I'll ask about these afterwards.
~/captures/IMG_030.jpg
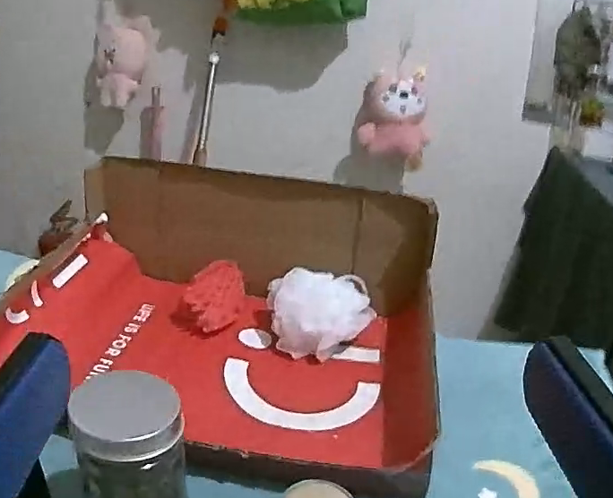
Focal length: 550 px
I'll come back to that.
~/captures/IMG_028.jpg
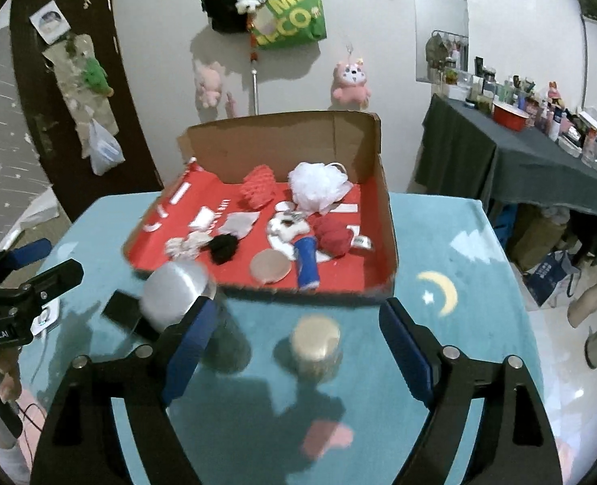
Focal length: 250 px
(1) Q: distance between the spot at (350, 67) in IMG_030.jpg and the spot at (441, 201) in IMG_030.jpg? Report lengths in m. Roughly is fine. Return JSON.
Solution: {"value_m": 0.4}
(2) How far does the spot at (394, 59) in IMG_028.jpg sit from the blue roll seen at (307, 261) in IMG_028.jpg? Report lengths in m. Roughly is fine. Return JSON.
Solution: {"value_m": 1.1}
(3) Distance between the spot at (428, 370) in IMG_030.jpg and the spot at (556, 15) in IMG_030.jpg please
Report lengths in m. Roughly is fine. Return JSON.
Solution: {"value_m": 1.2}
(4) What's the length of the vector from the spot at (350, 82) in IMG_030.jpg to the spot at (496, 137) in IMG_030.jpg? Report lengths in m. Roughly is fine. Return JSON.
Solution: {"value_m": 0.4}
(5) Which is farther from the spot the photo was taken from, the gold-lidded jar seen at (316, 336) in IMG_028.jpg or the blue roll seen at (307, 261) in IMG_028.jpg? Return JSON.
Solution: {"value": "blue roll"}
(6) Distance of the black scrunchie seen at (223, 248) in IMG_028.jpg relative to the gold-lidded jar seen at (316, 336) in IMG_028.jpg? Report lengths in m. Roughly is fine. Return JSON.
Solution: {"value_m": 0.2}
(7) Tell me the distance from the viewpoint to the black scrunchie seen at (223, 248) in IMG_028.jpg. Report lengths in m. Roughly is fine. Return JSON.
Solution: {"value_m": 0.3}
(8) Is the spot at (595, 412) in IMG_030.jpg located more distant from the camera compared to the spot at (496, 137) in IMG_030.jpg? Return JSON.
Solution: {"value": false}
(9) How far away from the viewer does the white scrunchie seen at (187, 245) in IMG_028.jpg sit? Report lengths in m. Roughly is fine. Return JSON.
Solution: {"value_m": 0.3}
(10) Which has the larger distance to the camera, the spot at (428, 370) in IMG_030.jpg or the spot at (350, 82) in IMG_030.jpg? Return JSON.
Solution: {"value": "spot at (350, 82) in IMG_030.jpg"}
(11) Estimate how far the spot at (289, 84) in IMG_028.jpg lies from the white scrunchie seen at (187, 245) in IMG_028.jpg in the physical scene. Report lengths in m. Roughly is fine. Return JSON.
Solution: {"value_m": 1.1}
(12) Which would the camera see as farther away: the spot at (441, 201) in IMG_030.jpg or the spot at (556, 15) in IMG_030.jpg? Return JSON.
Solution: {"value": "spot at (441, 201) in IMG_030.jpg"}
